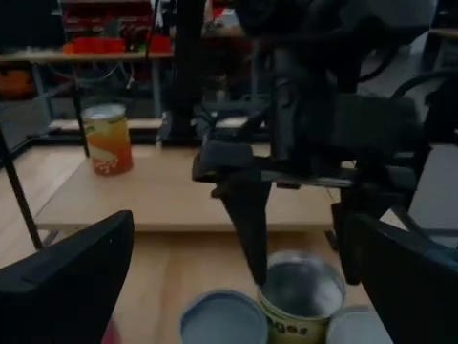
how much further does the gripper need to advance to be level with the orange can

354 mm

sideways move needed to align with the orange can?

left 177 mm

